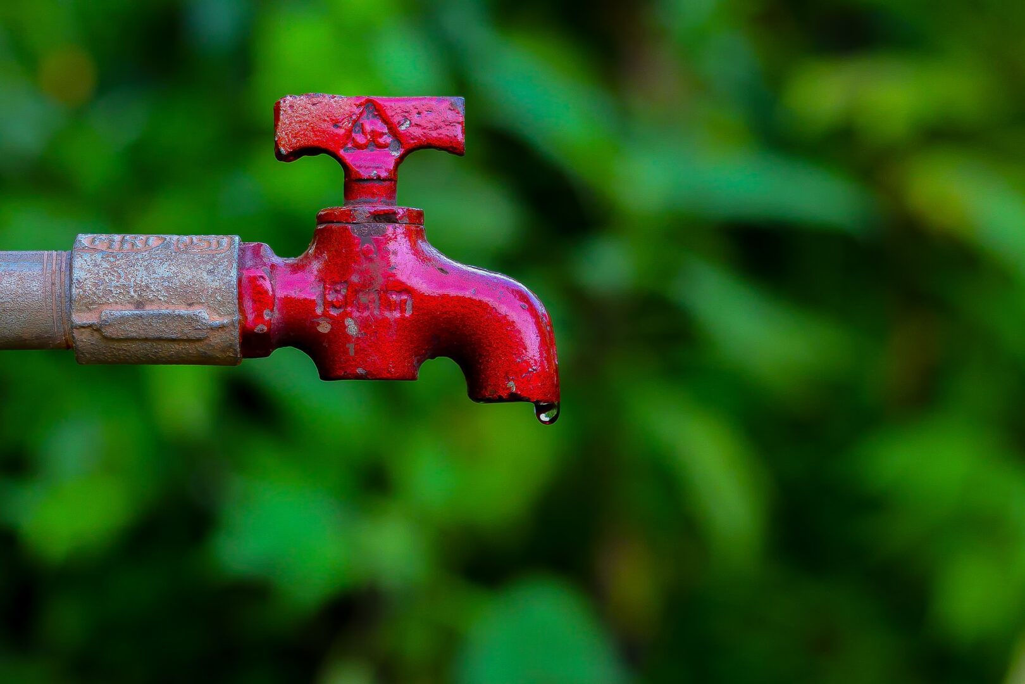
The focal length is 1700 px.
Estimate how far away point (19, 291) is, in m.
0.371
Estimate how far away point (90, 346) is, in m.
0.374
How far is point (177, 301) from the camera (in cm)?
37.3
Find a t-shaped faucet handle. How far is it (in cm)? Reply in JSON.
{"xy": [368, 134], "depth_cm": 38.7}
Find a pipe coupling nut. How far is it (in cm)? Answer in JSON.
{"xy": [155, 298], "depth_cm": 37.2}
